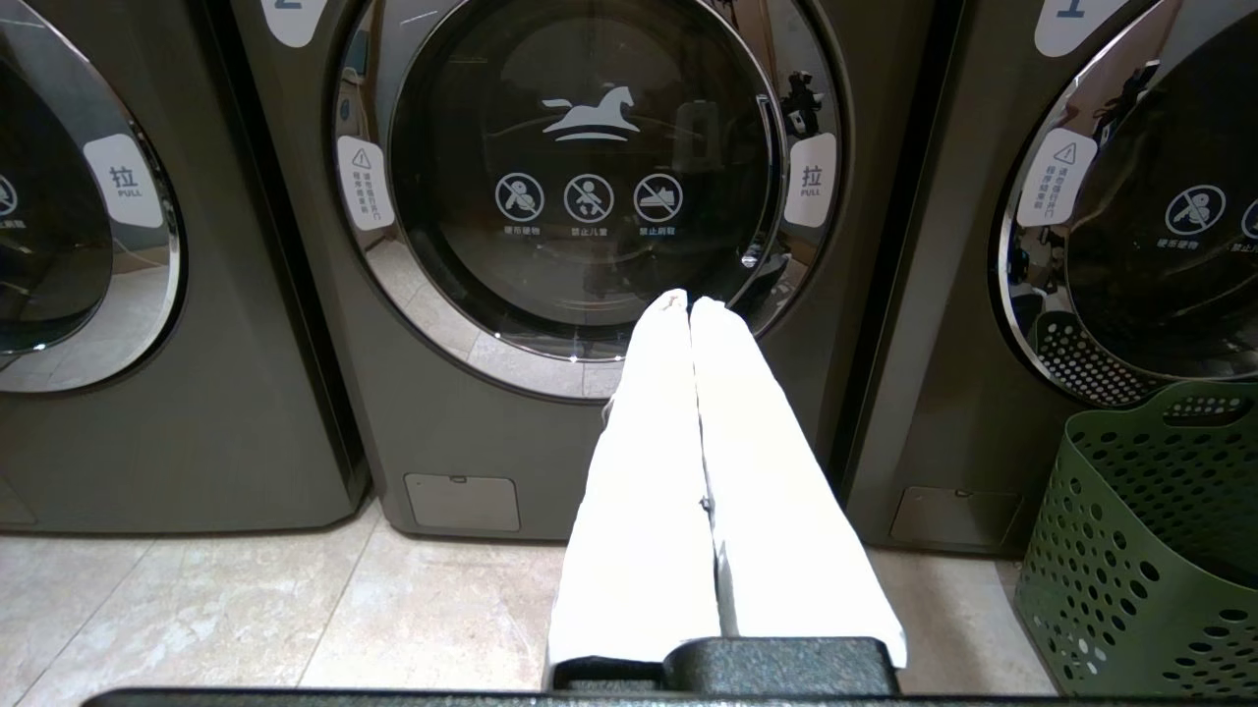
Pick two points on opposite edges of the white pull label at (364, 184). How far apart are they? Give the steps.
True size ~ 9.2 cm
Opposite edges: (356, 138), (373, 228)
Size in pixels = sqrt((373 - 356)**2 + (228 - 138)**2) = 92 px
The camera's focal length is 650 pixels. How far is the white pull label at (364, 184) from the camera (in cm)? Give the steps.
Depth = focal length * true size / size in pixels = 650 * 9.2 / 92 = 65.0 cm
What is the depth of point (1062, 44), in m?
0.580
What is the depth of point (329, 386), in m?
0.897
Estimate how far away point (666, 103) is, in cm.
63.9
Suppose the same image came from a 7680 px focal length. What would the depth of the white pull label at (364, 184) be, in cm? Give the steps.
Depth = focal length * true size / size in pixels = 7680 * 9.2 / 92 = 768.0 cm
